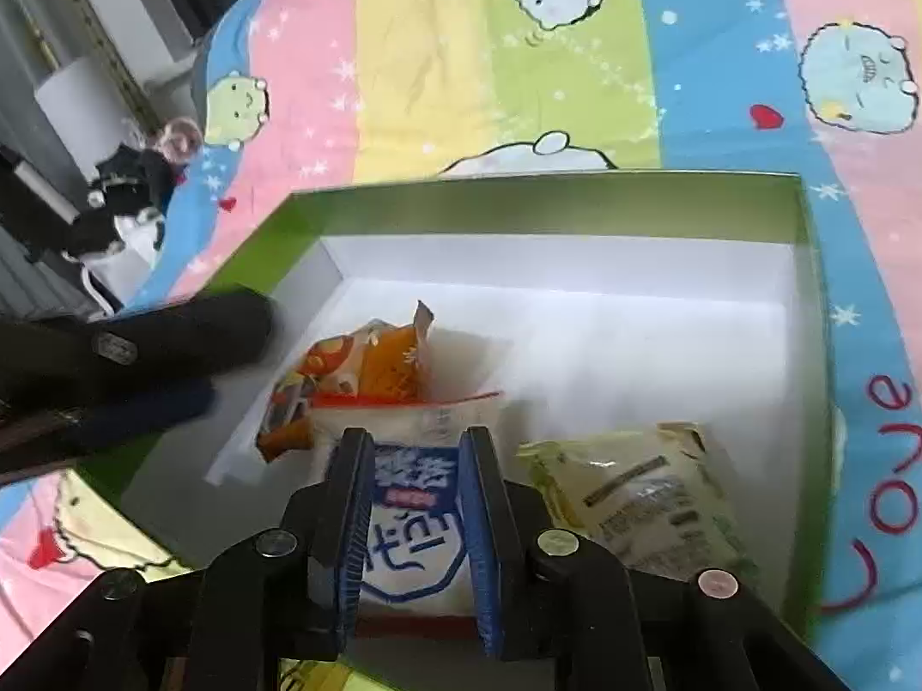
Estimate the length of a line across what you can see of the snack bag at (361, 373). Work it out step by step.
True size ≈ 7.0 cm
Edges: (264, 416), (425, 345)
Size in pixels = √((425 - 264)² + (416 - 345)²) = 176 px
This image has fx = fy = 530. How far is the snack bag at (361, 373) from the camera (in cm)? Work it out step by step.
Distance = focal length × true size / size in pixels = 530 × 7.0 / 176 = 21.1 cm
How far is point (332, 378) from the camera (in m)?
0.208
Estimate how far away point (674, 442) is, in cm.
14.7
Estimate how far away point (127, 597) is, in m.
0.062
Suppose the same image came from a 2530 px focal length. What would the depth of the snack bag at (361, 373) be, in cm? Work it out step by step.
Distance = focal length × true size / size in pixels = 2530 × 7.0 / 176 = 100.6 cm
